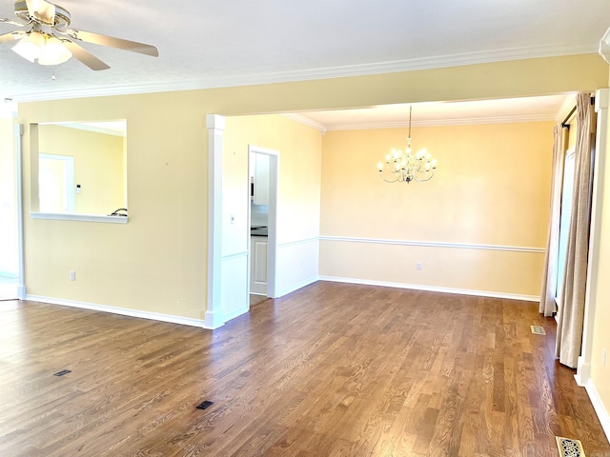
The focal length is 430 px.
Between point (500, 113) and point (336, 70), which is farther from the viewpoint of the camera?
point (500, 113)

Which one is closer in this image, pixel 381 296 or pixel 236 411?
pixel 236 411

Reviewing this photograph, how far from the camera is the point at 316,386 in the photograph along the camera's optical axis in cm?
329

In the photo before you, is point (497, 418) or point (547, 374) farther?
point (547, 374)

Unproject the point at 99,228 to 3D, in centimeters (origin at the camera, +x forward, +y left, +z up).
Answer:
(517, 249, 1)

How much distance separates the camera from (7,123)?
23.0 ft

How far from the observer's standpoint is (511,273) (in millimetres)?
6285

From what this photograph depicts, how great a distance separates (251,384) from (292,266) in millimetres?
3333

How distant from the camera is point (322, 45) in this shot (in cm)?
325

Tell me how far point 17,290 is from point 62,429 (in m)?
4.01

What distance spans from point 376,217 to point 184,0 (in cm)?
509

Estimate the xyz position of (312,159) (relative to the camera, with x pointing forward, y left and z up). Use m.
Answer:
(7.07, -0.12, 1.15)

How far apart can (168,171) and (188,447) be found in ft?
10.1

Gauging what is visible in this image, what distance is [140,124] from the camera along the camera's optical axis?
483 centimetres

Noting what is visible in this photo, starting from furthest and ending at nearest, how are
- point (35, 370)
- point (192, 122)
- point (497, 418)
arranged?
point (192, 122), point (35, 370), point (497, 418)

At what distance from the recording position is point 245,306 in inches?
212

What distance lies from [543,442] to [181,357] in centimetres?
284

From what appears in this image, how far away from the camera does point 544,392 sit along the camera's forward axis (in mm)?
3211

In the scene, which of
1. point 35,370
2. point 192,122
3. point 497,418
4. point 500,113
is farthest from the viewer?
point 500,113

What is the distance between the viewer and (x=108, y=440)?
98.5 inches

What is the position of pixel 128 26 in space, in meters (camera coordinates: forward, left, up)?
(2.97, 1.23, 1.41)

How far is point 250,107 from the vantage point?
14.1ft

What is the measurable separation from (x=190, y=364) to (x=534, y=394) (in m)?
2.75
